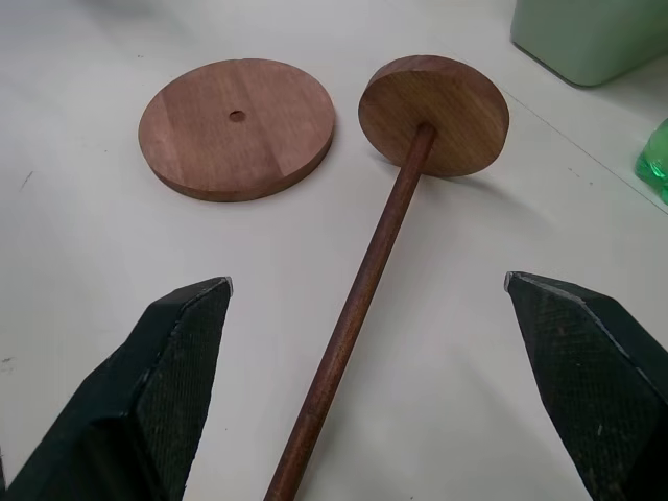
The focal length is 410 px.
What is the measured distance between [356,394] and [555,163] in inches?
8.38

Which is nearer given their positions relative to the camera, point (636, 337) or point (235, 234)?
point (636, 337)

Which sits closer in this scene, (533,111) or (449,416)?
(449,416)

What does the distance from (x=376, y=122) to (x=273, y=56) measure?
0.146 m

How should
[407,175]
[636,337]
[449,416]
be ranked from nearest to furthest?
[636,337]
[449,416]
[407,175]

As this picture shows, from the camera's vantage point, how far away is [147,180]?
11.04 inches

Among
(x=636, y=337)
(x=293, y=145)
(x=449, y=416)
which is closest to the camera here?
(x=636, y=337)

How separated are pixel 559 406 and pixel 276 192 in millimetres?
221

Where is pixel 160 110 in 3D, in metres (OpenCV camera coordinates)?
(-0.124, -0.103, 0.300)

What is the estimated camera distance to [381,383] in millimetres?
191

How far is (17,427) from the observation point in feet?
0.646

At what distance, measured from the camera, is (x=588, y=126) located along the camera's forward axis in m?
0.303

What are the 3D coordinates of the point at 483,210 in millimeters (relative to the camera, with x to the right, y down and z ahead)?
(96, -25, 255)

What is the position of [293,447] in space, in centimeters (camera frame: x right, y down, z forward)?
(-1.4, 7.7, 16.0)

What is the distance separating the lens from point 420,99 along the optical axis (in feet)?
0.726

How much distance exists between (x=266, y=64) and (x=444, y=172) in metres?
0.169

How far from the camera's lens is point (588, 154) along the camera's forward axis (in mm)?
288

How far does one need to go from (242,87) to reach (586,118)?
0.260 m

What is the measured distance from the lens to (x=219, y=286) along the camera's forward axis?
0.093 metres

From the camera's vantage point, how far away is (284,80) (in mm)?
313

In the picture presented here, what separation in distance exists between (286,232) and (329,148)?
0.244 feet

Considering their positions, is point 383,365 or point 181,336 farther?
point 383,365

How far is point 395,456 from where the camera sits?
175 mm
